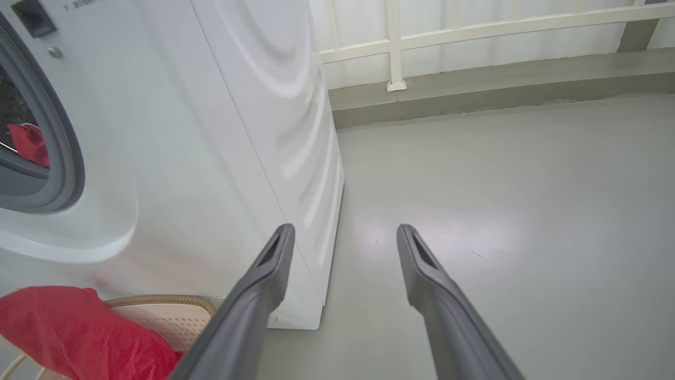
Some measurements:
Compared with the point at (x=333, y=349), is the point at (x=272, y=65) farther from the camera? No.
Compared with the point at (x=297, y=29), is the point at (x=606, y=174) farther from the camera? Yes.
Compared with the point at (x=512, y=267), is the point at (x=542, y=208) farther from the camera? Yes.
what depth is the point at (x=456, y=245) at Around 49 cm.
